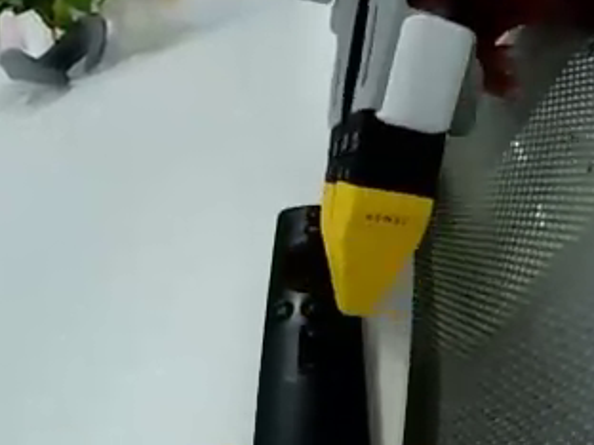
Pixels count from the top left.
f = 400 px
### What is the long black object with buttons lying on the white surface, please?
A remote control.

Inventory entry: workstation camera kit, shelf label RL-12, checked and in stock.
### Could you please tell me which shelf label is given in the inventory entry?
The shelf label given is RL-12.

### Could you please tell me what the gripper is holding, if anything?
Nothing that can be clearly seen.

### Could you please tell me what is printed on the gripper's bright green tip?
The tip is yellow, not green; its small dark lettering is hard to read.

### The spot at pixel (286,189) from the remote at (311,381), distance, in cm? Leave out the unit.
13.5

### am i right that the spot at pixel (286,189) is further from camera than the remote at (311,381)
yes

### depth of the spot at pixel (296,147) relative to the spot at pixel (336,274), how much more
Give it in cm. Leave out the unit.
15.2

